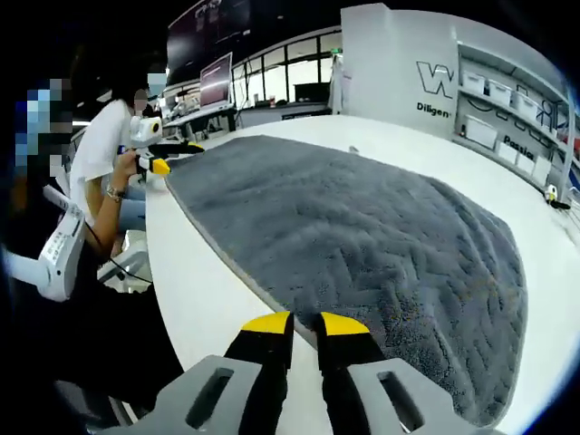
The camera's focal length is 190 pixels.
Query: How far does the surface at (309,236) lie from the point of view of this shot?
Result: 18.0cm
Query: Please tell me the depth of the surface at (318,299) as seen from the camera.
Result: 12.7cm
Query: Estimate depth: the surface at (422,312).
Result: 10.5cm
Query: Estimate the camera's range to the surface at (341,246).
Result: 16.5cm
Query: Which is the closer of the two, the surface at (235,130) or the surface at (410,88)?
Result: the surface at (235,130)
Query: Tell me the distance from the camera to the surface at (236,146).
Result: 47.7cm
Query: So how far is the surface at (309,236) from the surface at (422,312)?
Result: 11.9cm
